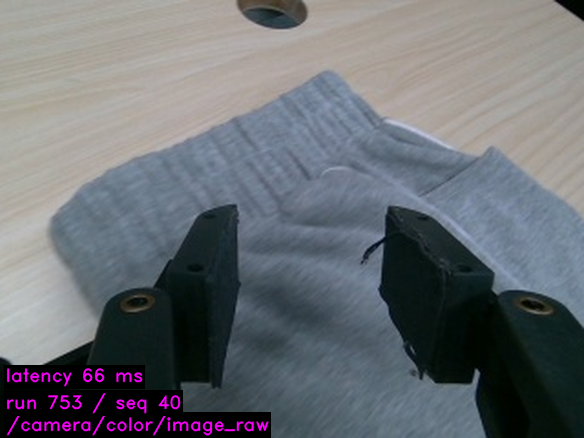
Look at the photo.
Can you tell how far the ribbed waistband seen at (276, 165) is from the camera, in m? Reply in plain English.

Approximately 0.196 metres.

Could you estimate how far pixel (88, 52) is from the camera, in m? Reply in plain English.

The camera is 0.222 metres from pixel (88, 52).

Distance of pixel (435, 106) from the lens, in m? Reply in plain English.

About 0.254 metres from the camera.

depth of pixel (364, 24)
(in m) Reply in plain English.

Estimated at 0.284 metres.

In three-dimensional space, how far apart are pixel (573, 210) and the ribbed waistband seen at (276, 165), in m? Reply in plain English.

It's about 0.164 metres.

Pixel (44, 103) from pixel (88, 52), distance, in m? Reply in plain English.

Around 0.044 metres, point to point.

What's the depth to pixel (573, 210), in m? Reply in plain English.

I'd say 0.218 metres.

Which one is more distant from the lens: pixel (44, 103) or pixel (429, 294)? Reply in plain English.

Pixel (44, 103) is further.

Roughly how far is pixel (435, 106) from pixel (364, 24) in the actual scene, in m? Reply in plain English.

approx 0.084 metres

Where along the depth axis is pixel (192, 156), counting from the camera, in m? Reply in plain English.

Close to 0.191 metres.

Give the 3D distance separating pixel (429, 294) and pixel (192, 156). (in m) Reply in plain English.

approx 0.141 metres

